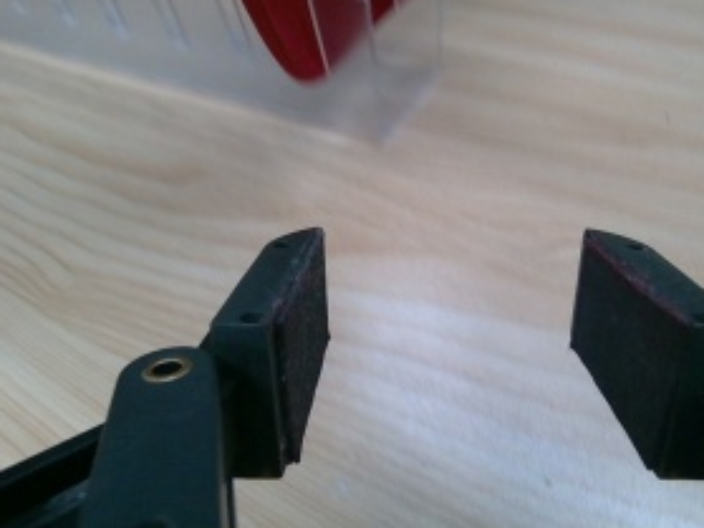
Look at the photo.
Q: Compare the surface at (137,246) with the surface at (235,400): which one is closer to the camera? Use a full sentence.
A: Between the surface at (235,400) and the surface at (137,246), the nearer to the camera turns out to be the surface at (235,400).
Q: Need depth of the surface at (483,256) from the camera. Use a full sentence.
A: The camera sees the surface at (483,256) at a depth of 7.7 inches.
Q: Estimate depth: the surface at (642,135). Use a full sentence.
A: From where the picture was taken, the surface at (642,135) is about 9.0 inches away.
